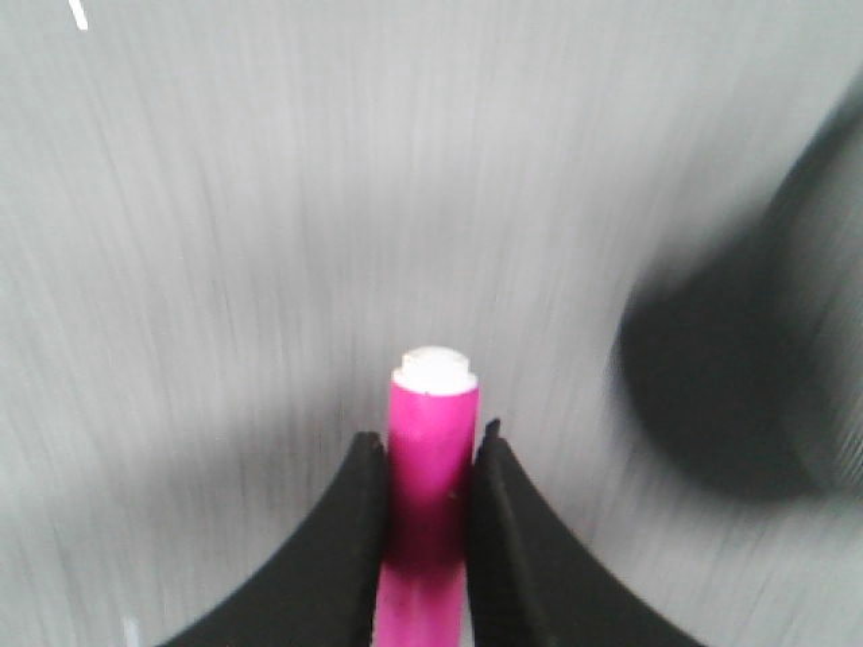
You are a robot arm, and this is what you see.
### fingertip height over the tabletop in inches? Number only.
3.3

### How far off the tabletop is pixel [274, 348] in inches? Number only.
0.0

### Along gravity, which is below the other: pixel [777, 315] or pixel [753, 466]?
pixel [753, 466]

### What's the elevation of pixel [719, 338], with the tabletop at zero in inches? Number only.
1.9

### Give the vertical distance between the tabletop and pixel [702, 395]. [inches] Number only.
1.4

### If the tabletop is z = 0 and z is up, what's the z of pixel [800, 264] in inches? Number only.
3.7

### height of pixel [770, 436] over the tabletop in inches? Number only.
2.0

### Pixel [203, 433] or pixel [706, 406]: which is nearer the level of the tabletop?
pixel [203, 433]

